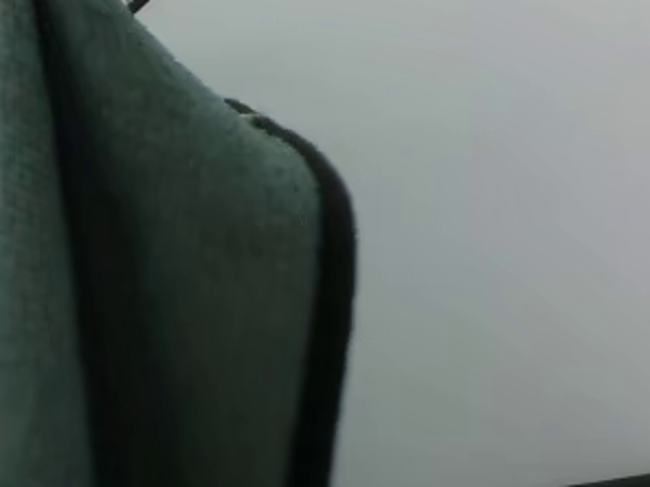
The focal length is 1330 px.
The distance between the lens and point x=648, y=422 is 38.4 inches.
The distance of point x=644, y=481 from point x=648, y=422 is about 1.8 inches.
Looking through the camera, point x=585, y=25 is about 35.6 inches away.
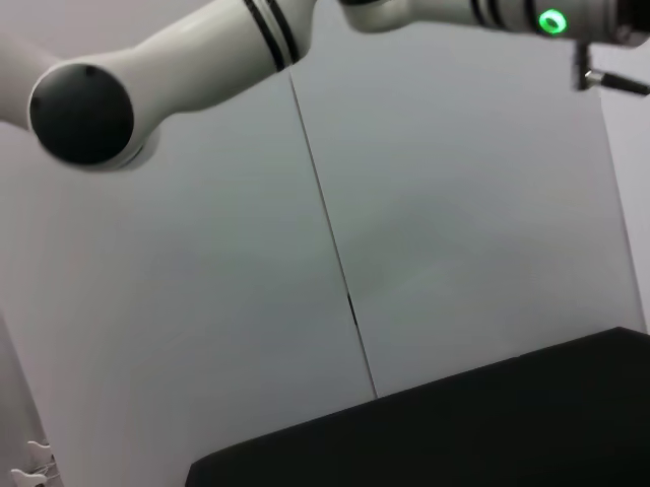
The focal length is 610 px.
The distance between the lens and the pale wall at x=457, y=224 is 32.8 inches.
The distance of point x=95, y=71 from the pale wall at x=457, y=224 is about 21.9 inches.
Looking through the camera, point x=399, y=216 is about 32.1 inches away.
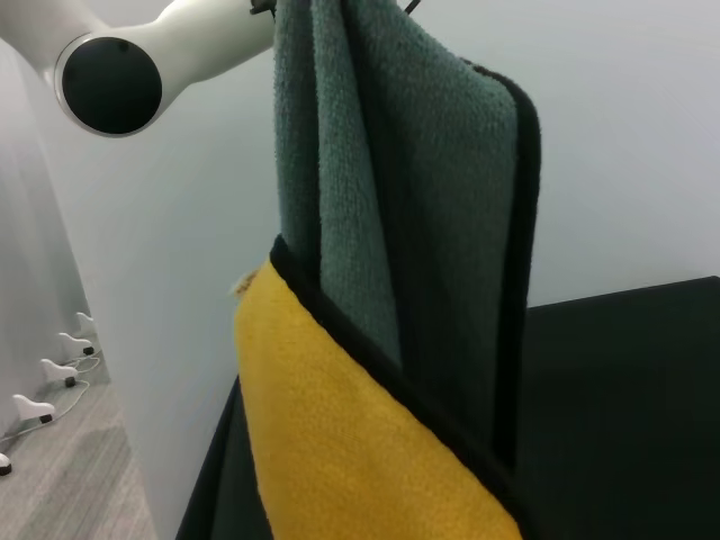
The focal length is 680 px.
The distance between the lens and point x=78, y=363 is 147.3 inches.
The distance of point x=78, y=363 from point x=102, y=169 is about 129.0 inches.
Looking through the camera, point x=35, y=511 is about 93.4 inches away.
